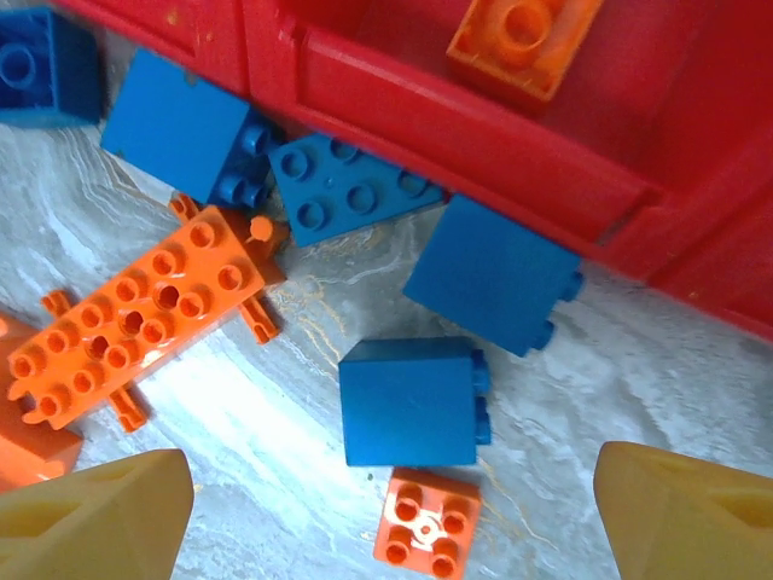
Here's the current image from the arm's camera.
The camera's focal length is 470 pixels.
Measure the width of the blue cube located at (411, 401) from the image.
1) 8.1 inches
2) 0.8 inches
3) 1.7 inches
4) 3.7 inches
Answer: 3
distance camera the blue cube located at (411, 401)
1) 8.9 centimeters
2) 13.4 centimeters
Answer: 2
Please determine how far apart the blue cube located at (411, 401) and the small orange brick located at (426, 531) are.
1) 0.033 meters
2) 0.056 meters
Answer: 2
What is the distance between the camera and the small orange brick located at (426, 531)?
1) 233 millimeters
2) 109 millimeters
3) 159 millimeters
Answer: 3
